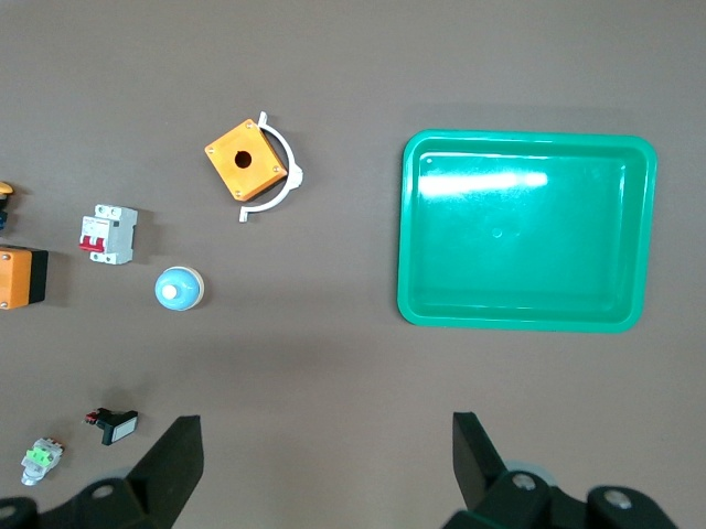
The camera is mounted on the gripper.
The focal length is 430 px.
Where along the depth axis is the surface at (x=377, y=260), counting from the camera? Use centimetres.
About 60.3 centimetres
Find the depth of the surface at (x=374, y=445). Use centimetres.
About 63.0 centimetres
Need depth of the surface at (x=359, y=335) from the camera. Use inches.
About 24.2 inches
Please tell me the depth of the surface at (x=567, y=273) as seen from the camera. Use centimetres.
About 59.4 centimetres
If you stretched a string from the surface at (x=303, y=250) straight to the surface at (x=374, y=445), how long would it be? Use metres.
About 0.306 metres
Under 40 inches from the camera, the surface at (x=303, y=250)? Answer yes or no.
Yes
